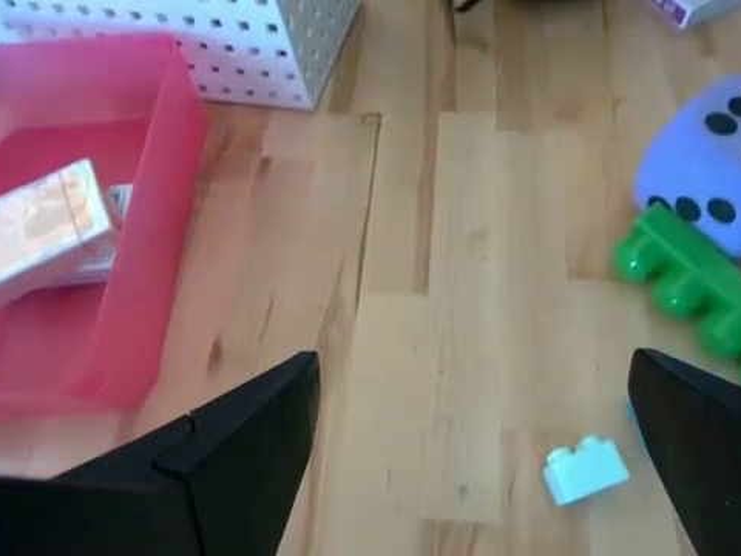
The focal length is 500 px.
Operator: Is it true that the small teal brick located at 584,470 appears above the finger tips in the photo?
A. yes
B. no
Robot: B. no
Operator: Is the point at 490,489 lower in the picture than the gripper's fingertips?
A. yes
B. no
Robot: A. yes
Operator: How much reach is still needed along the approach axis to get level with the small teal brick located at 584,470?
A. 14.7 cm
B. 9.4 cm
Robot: B. 9.4 cm
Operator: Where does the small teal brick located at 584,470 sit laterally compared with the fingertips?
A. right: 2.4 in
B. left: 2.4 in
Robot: A. right: 2.4 in
